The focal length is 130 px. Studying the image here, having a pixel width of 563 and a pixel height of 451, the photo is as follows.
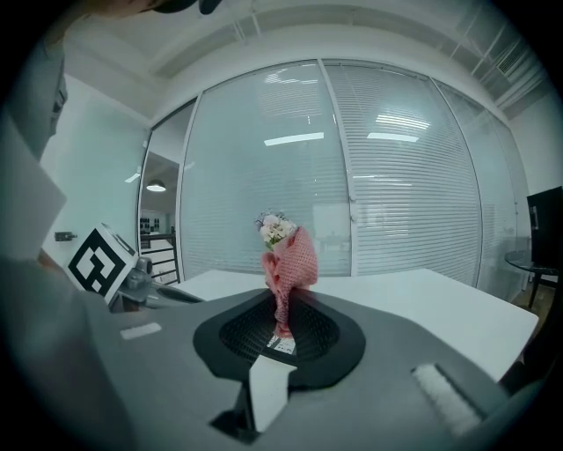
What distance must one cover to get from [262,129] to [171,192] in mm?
2629

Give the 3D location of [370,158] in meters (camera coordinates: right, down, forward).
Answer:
(0.441, -0.322, 0.561)

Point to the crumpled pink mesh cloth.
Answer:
(287, 262)

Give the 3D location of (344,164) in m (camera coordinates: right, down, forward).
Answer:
(0.304, -0.292, 0.596)

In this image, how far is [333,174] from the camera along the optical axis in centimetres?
60.8

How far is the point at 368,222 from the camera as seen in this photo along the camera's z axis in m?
0.56

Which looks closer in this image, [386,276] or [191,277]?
[386,276]

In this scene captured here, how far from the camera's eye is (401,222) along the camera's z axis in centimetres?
52.4

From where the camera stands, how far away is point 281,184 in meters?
0.66

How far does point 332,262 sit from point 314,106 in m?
0.89

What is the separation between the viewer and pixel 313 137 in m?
0.63

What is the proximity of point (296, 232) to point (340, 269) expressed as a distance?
23.23 inches

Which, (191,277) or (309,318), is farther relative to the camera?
(191,277)

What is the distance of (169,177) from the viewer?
2130mm

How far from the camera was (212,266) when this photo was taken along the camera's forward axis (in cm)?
74.4

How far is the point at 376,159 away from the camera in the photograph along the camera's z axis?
1.818ft

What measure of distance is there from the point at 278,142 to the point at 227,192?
405 millimetres

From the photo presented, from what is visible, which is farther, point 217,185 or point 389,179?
point 217,185
